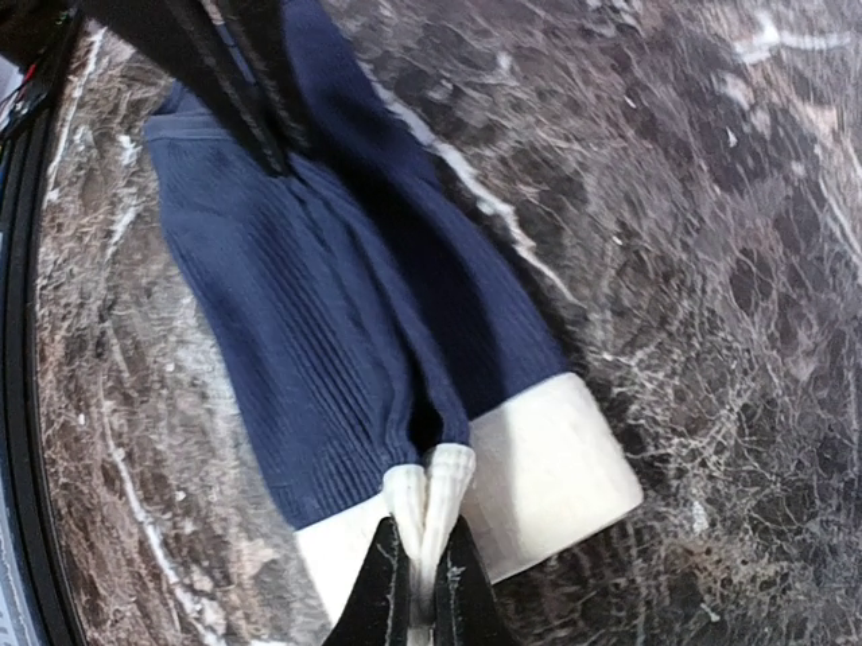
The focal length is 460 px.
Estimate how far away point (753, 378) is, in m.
0.102
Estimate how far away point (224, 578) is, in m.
0.132
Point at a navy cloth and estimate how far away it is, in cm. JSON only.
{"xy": [375, 326], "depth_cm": 9.9}
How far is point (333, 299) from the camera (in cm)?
10.6
